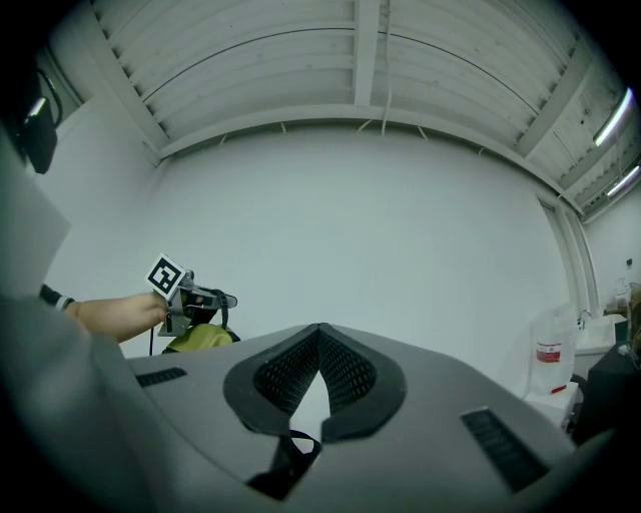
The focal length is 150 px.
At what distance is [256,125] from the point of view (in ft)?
2.695

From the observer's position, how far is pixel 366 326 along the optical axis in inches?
19.43

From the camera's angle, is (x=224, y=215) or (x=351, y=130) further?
(x=351, y=130)

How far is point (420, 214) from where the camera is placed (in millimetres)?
636

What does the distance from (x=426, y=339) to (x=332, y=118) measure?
1.391 meters

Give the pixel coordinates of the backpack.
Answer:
[195,339]

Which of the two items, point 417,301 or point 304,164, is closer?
point 417,301

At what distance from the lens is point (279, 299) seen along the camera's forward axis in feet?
1.807

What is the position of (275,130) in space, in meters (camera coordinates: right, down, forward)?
(-0.335, -0.919, 0.926)

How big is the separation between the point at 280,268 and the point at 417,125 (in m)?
1.293

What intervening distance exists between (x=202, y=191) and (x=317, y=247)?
0.837 m

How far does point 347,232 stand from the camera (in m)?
0.631

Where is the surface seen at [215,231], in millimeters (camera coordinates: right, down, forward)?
(-527, -107, 669)

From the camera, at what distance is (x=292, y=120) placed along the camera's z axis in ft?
2.887

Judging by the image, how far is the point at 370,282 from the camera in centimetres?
55.0

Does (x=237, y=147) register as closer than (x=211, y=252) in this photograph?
No

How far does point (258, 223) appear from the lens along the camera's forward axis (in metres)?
0.667

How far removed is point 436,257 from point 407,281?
186 mm
